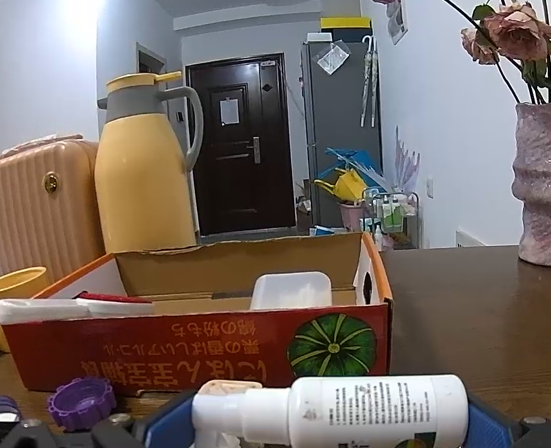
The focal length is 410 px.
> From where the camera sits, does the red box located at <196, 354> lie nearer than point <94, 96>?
Yes
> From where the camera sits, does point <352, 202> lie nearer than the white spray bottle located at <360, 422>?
No
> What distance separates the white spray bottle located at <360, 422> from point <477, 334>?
282 mm
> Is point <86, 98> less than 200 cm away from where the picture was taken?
No
